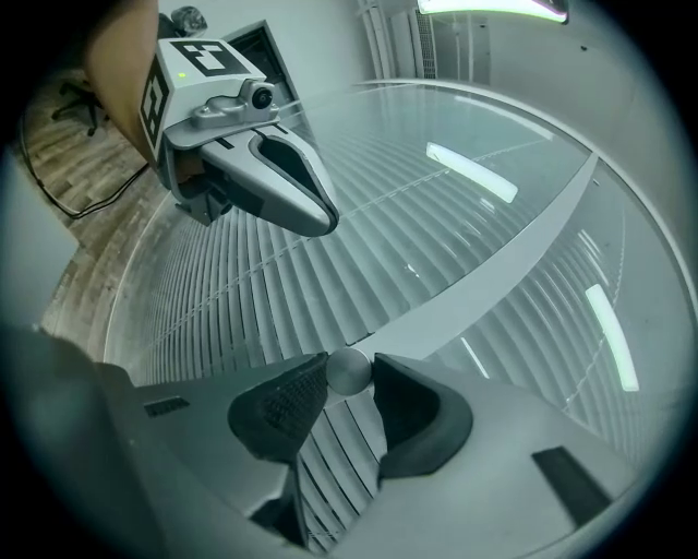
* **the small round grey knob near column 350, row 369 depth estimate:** 0.100 m
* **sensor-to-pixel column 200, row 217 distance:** 0.133 m
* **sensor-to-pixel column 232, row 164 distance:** 0.079 m
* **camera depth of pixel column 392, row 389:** 0.076 m
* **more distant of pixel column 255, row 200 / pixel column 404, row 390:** pixel column 255, row 200
